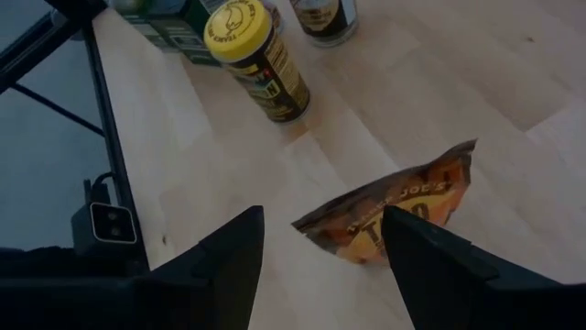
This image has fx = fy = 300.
Prompt: how much further forward from the fingertips to the brown pouch at (427, 194)
Response: 2.8 cm

Prompt: Within 3 cm, is the end effector aimed at the brown pouch at (427, 194)? (yes/no)
Response: No

